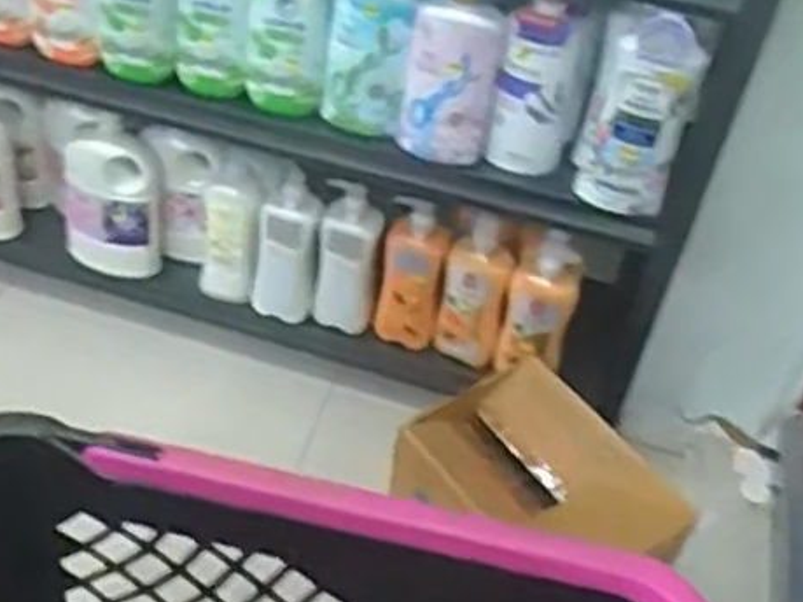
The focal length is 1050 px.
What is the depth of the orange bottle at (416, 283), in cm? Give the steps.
Endpoints: (425, 200), (397, 345)
Actual span ≈ 22.0 cm
Span in the image = √((425 - 397)² + (345 - 200)²) = 148 px
Distance from the camera = focal length · actual span / span in the image = 1050 · 22.0 / 148 = 156.1 cm
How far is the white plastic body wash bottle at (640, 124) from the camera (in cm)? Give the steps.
Endpoints: (667, 9), (613, 213)
Actual span ≈ 25.3 cm
Span in the image = √((667 - 613)² + (213 - 9)²) = 211 px
Distance from the camera = focal length · actual span / span in the image = 1050 · 25.3 / 211 = 125.9 cm
